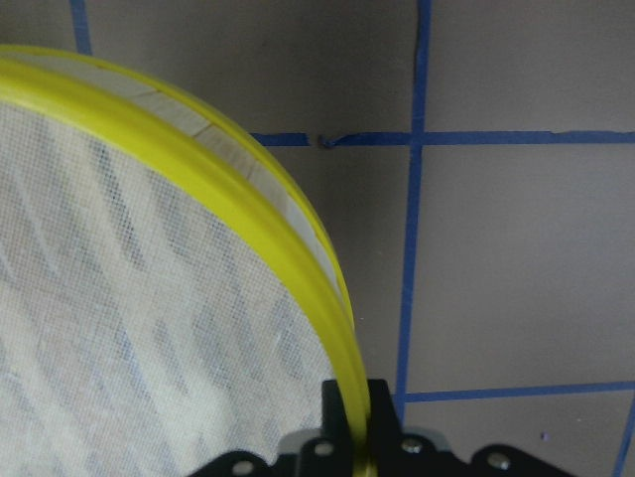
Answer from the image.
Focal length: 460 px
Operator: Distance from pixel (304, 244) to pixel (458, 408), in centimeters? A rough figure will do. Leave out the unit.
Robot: 39
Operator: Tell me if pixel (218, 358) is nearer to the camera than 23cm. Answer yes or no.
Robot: yes
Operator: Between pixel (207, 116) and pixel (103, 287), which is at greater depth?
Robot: pixel (103, 287)
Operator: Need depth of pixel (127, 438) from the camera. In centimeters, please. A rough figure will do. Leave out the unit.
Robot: 18
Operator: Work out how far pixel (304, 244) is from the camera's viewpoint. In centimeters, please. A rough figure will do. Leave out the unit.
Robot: 12
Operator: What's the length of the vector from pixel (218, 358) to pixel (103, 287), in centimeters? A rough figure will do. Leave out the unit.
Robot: 5
